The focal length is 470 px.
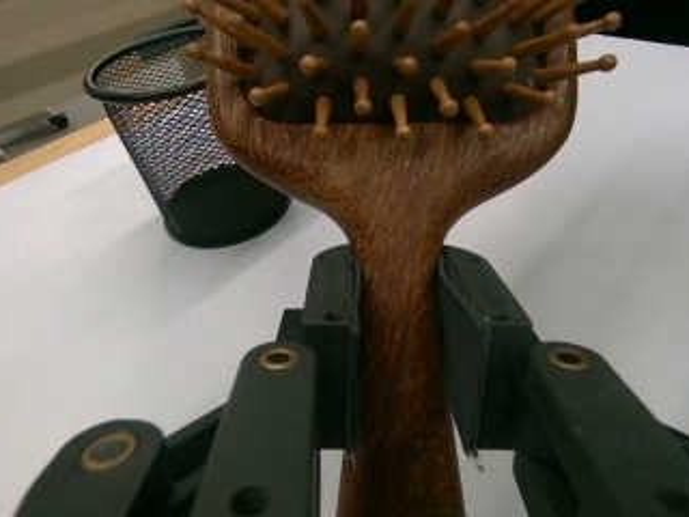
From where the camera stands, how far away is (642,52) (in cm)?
40.3

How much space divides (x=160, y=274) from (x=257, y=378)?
0.730 feet

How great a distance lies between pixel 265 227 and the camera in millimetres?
282

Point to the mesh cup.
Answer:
[181, 162]

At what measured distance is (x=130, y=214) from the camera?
0.32 metres

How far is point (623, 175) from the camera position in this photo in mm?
281

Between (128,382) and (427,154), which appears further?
(128,382)

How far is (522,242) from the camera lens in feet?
0.82

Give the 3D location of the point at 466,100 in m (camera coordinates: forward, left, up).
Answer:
(0.082, -0.021, 0.028)

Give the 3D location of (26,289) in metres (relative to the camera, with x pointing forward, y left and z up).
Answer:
(0.271, 0.185, -0.018)

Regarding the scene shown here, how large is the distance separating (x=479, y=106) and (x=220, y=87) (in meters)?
0.05

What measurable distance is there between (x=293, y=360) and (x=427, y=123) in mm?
47

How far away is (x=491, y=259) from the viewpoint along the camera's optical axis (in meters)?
0.24

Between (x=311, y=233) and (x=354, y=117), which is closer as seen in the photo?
(x=354, y=117)

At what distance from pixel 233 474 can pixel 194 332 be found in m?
0.19

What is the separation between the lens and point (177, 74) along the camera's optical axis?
262 millimetres

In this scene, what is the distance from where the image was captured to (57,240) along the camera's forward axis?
0.995 feet

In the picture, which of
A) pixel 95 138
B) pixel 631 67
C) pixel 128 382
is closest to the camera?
pixel 128 382
